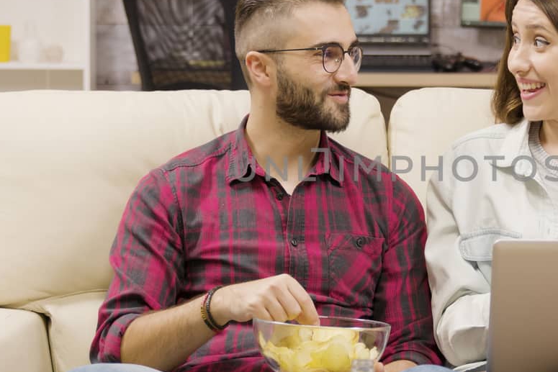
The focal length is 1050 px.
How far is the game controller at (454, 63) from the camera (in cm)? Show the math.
Endpoints: (430, 62), (483, 62)
True size ≈ 20.9 cm
Size in pixels = 483 - 430 = 53 px
Distance = focal length * true size / size in pixels = 1050 * 20.9 / 53 = 414.1 cm
